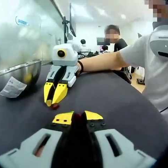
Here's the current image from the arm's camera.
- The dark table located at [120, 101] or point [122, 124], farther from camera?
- the dark table located at [120, 101]
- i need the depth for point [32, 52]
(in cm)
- 70.9 cm
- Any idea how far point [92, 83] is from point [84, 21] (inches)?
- 156.7 in
